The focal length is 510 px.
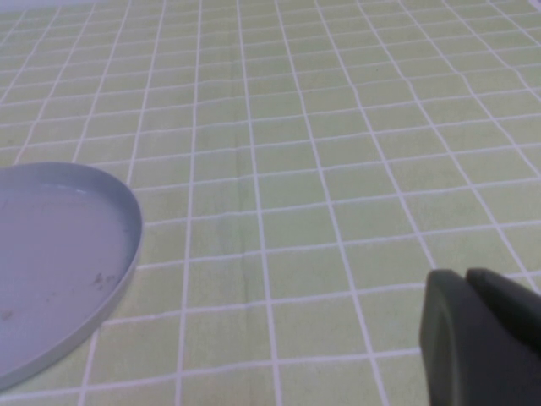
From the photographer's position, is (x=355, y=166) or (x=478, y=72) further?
(x=478, y=72)

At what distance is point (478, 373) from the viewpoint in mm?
75

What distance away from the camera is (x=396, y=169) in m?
0.378

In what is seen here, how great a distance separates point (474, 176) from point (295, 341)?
18.6 centimetres

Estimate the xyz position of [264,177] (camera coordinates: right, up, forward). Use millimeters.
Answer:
(-4, 28, 382)

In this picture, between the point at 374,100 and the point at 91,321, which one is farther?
the point at 374,100

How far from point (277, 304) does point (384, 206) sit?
10.8 centimetres

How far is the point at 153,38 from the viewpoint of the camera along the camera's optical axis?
0.582m

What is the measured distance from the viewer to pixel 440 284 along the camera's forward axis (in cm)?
10.7

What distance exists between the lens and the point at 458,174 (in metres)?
0.369

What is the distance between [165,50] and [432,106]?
0.291 metres

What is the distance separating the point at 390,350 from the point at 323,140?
0.196 metres

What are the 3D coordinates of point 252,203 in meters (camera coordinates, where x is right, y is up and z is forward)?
(-0.012, 0.008, 0.361)

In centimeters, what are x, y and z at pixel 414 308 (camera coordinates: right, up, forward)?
(8.1, -5.2, 28.6)

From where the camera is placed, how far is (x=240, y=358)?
27.0 cm

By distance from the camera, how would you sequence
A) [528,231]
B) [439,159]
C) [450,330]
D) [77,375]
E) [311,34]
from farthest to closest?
[311,34] > [439,159] > [528,231] > [77,375] > [450,330]

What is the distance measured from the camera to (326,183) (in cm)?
37.2

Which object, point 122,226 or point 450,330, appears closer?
point 450,330

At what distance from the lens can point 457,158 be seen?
38.3cm

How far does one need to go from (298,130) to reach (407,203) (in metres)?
0.119

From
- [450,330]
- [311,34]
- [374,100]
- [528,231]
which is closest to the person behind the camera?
[450,330]

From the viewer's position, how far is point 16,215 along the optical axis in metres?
0.365

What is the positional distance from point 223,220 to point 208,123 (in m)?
0.125
